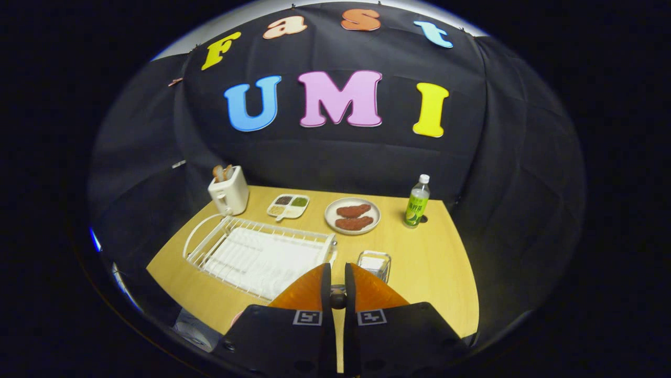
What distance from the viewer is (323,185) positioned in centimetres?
83.9

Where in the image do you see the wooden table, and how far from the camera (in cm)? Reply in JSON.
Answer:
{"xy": [424, 279], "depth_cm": 35.9}

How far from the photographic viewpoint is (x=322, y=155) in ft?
2.48

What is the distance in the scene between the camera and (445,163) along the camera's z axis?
72.7cm

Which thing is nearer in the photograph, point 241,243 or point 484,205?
point 241,243

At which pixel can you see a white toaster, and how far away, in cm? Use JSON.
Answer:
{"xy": [229, 192], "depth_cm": 53.3}

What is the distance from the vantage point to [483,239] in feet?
2.12

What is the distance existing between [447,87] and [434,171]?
0.49m

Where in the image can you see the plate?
(236, 317)

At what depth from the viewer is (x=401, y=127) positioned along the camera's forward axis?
25.65 inches

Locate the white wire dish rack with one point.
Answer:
[256, 252]

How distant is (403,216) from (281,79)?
2.746ft

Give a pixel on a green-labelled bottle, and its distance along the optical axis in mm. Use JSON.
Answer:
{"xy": [417, 202], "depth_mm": 481}

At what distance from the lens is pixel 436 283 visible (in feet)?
1.12

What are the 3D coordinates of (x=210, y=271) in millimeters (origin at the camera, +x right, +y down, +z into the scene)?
(-387, 258, 357)

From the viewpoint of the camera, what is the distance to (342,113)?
2.093 feet

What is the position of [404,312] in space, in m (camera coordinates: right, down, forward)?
(0.032, 0.067, 0.063)

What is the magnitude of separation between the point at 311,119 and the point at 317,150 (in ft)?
0.53

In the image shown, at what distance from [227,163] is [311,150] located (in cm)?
51.5

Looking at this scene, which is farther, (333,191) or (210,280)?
(333,191)

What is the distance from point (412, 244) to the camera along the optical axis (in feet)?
1.55

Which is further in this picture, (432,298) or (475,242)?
(475,242)

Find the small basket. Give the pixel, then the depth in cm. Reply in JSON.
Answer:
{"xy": [375, 261], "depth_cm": 35.8}
